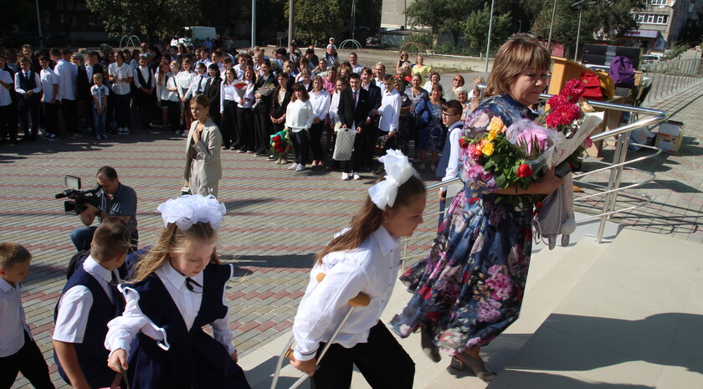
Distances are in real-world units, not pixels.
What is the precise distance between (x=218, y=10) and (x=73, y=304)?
5155 centimetres

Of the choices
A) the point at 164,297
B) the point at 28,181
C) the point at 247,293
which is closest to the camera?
the point at 164,297

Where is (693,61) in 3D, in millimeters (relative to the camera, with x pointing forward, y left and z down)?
(27484, -17307, -6737)

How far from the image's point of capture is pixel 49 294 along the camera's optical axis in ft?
18.1

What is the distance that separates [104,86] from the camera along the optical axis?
40.5 ft

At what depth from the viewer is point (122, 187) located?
511 cm

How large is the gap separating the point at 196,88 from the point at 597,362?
36.5ft

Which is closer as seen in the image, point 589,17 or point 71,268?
point 71,268

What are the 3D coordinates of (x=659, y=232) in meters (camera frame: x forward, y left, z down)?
(6.62, -3.75, 0.46)

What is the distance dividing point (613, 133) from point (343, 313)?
3286 millimetres

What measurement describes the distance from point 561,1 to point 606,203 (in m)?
52.6

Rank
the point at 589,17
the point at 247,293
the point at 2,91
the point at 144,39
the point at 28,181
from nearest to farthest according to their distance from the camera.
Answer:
the point at 247,293, the point at 28,181, the point at 2,91, the point at 144,39, the point at 589,17

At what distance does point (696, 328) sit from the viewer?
385cm

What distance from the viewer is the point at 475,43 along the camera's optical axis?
4994cm

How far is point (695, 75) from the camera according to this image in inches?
1073

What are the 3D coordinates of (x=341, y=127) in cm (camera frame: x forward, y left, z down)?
(1021, 20, -126)

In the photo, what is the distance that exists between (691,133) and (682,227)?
8140 mm

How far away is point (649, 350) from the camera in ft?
11.7

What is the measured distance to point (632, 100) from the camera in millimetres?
12086

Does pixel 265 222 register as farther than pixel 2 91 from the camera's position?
No

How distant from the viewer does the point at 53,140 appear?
1250 centimetres

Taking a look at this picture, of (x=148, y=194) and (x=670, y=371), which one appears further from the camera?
(x=148, y=194)

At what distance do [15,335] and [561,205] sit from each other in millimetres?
3544
